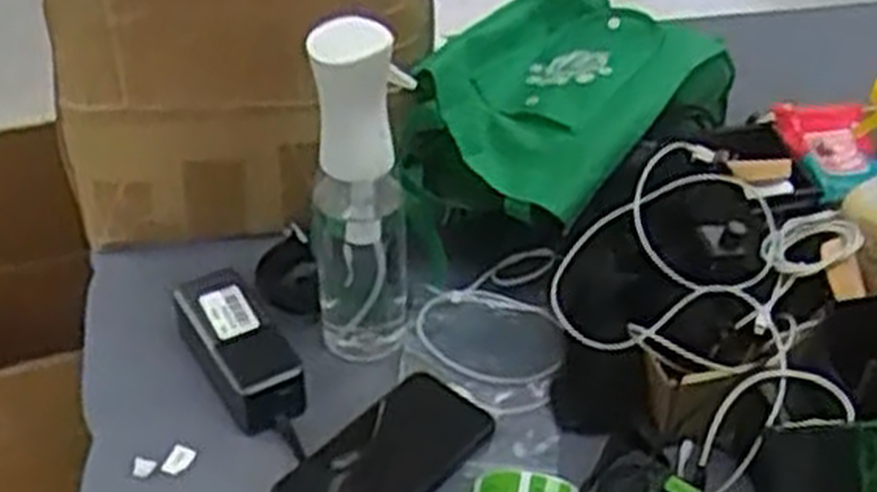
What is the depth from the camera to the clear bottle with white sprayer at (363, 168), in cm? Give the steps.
Edges: (352, 15), (363, 362)
True size across the view ≈ 24.7 cm
Size in the image = √((363 - 352)² + (362 - 15)²) = 347 px
Focal length ≈ 1160 px
Depth = focal length · true size / size in the image = 1160 · 24.7 / 347 = 82.6 cm
